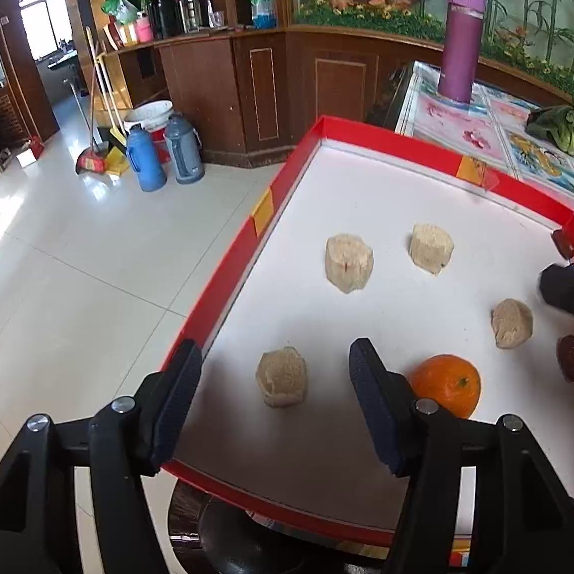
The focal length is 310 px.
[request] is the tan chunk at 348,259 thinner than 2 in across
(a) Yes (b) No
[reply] (a)
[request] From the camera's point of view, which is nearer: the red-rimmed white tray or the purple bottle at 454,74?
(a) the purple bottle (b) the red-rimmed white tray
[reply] (b)
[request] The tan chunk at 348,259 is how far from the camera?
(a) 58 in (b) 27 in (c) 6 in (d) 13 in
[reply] (c)
